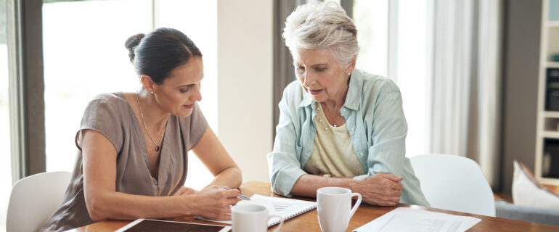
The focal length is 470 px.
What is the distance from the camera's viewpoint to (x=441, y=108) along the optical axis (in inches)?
170

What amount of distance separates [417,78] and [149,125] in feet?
11.1

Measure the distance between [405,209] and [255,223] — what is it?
0.58 metres

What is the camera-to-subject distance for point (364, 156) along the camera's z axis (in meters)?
1.58

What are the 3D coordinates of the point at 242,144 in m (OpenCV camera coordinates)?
(-0.21, 0.16, 2.66)

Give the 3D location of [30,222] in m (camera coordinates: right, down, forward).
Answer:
(-0.74, 0.32, 1.40)

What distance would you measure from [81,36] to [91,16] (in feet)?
0.42

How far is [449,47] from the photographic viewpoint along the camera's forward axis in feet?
14.4

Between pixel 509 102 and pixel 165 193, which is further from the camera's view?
pixel 509 102

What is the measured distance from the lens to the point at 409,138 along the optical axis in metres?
4.45

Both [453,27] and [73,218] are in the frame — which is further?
[453,27]

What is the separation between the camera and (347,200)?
3.29 feet

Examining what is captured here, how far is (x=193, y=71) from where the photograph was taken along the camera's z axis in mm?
1416

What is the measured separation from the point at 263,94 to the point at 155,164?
113 centimetres

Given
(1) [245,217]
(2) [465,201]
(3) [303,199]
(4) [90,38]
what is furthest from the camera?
(4) [90,38]

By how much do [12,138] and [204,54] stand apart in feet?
3.74

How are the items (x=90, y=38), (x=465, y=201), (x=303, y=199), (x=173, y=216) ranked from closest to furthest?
(x=173, y=216) < (x=303, y=199) < (x=465, y=201) < (x=90, y=38)

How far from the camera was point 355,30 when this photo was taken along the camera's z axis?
158cm

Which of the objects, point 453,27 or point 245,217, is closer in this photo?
point 245,217

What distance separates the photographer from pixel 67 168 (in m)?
2.32

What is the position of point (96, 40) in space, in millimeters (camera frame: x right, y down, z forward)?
(-949, -393, 2438)

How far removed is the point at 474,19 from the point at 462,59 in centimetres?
48

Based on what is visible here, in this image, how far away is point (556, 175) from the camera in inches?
194
